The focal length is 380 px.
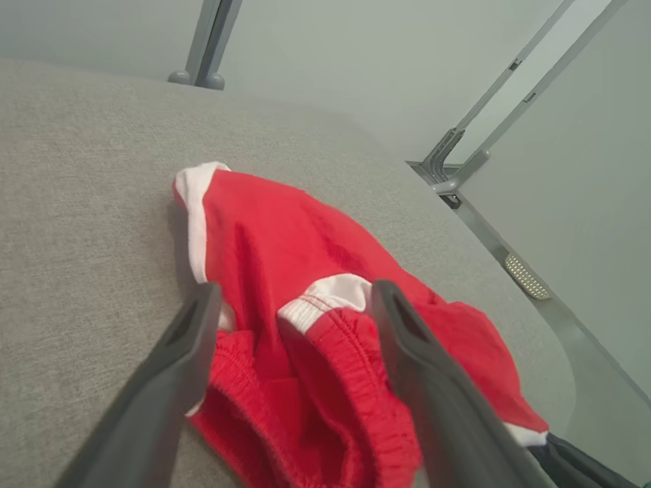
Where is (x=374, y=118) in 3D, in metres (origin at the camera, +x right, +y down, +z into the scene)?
(0.132, -0.341, 1.058)

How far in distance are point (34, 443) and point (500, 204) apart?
1231 millimetres

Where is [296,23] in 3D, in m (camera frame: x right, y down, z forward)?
(-0.055, -0.413, 0.723)

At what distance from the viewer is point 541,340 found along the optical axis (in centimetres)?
40.8

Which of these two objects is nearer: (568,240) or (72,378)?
(72,378)

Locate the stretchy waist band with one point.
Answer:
(349, 378)

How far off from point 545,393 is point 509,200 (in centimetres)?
90.6

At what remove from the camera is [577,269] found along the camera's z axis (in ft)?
3.366

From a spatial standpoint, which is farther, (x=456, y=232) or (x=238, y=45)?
(x=238, y=45)

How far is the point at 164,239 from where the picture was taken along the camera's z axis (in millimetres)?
214

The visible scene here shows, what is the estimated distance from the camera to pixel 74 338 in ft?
0.508

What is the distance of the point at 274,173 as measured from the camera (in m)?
0.323

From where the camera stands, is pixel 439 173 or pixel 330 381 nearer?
pixel 330 381

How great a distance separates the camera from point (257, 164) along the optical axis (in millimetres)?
319

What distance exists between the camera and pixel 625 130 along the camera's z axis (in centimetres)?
94.3

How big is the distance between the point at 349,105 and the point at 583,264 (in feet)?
2.409

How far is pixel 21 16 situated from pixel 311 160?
17.85 inches

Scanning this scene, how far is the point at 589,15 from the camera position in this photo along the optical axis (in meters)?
1.000
